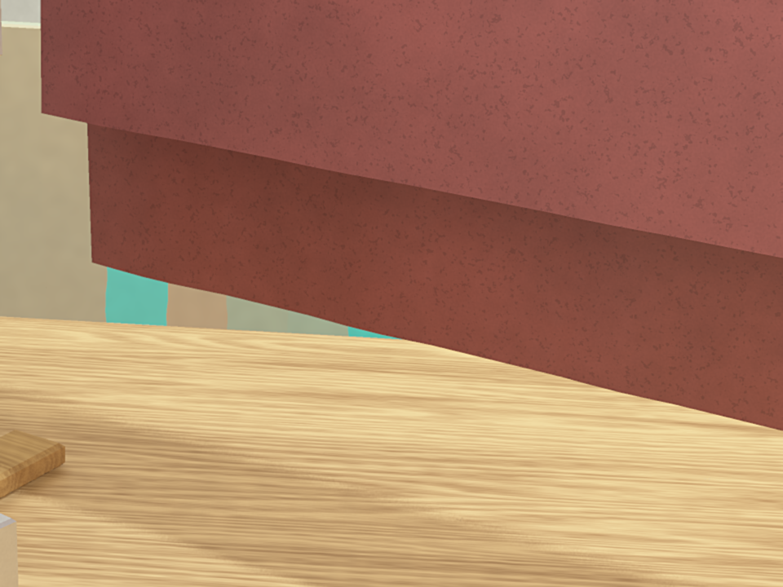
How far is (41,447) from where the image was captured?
0.752 m

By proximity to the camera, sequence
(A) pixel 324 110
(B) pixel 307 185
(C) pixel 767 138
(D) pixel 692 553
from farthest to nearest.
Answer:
1. (D) pixel 692 553
2. (B) pixel 307 185
3. (A) pixel 324 110
4. (C) pixel 767 138

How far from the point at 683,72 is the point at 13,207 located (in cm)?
76.5

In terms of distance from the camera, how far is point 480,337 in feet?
1.829

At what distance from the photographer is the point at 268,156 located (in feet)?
1.795

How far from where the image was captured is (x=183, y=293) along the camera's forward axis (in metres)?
1.169

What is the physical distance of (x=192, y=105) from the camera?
0.557 meters

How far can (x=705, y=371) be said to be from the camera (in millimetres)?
520

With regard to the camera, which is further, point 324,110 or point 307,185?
point 307,185

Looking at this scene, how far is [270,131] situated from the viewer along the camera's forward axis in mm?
544

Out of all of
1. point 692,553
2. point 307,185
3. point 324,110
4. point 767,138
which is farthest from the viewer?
point 692,553

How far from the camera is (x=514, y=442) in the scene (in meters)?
0.812

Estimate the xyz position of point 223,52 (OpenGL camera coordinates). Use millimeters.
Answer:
(-56, 80, -546)

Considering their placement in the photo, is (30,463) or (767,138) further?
(30,463)

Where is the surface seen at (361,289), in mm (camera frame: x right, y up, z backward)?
(-10, 1, -574)

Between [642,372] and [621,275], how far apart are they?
33mm

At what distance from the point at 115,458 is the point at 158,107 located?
257mm

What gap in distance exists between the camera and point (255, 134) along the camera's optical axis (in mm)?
548

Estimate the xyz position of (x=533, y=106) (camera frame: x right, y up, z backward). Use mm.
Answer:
(43, 56, -496)

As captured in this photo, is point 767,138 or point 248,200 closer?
point 767,138

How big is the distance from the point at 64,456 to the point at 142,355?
0.143 meters

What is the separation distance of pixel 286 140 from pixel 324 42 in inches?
1.43

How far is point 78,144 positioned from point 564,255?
26.28 inches
